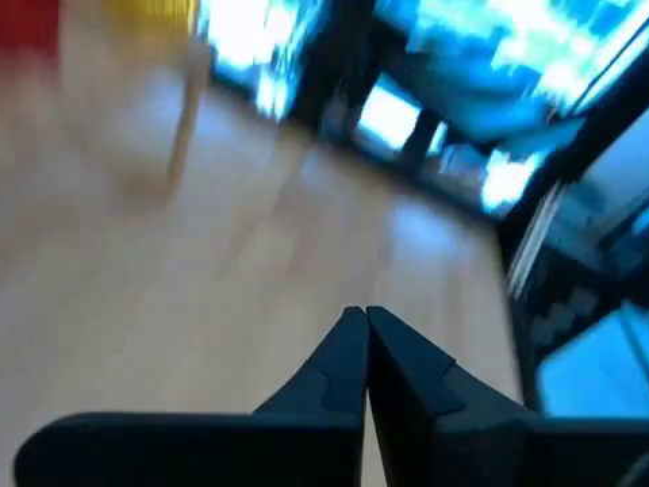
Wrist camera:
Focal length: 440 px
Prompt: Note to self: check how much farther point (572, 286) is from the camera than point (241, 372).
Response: Approximately 35.5 centimetres.

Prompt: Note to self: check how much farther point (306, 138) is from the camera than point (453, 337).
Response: Approximately 15.1 centimetres.

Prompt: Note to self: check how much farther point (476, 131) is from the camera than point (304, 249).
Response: Approximately 17.2 centimetres.

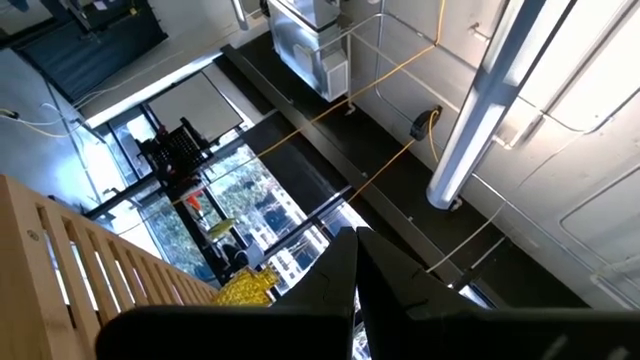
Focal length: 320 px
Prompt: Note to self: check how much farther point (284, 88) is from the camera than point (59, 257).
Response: Approximately 393.6 centimetres.

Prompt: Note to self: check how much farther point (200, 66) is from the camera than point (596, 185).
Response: Approximately 189.7 centimetres.

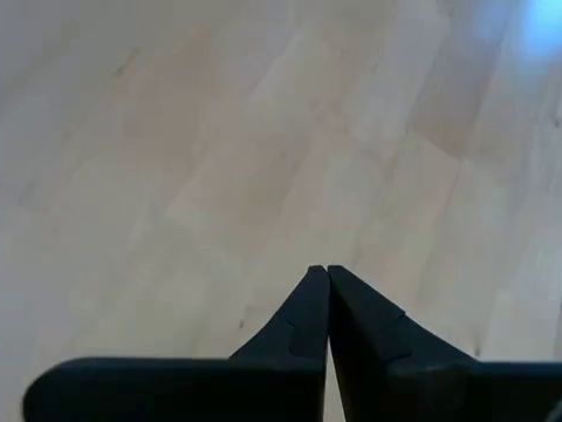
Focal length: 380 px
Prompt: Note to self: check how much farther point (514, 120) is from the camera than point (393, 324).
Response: Approximately 21.4 centimetres.

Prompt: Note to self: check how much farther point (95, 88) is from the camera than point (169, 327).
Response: Approximately 3.1 centimetres.

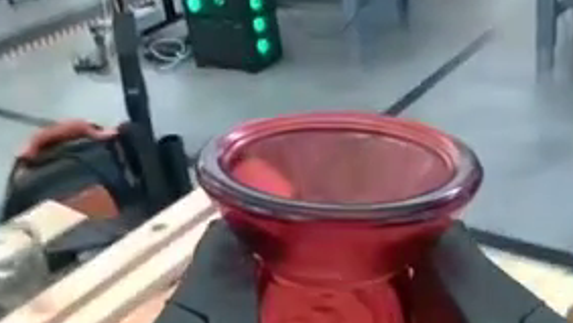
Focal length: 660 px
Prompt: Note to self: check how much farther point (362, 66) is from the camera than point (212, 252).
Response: Approximately 321.7 centimetres.

